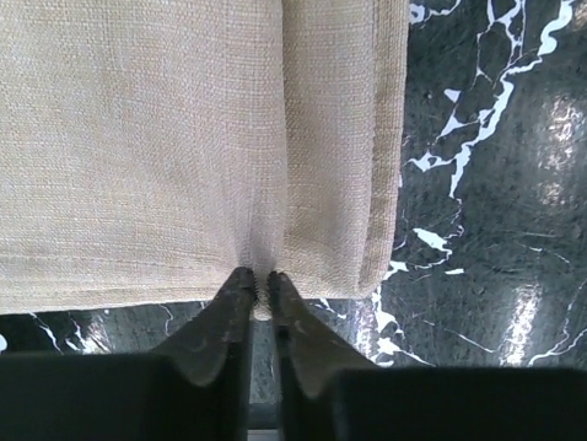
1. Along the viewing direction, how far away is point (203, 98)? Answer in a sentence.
From the viewpoint of this photo, point (203, 98) is 13 centimetres away.
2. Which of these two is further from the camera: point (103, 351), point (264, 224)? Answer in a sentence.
Of point (103, 351) and point (264, 224), the one farther from the camera is point (103, 351).
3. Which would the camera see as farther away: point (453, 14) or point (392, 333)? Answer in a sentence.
Between point (453, 14) and point (392, 333), the one lying at greater depth is point (392, 333).
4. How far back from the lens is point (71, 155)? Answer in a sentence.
The range from the camera to point (71, 155) is 14 centimetres.
